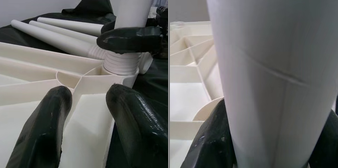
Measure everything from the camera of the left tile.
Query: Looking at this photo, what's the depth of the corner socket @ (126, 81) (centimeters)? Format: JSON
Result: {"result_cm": 19.0}
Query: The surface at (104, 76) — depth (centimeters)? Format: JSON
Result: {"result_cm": 19.1}
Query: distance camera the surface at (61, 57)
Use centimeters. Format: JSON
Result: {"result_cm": 21.5}
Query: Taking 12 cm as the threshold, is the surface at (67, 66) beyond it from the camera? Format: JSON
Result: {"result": true}
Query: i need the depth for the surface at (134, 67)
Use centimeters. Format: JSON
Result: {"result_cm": 18.6}
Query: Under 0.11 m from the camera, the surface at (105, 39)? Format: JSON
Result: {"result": false}
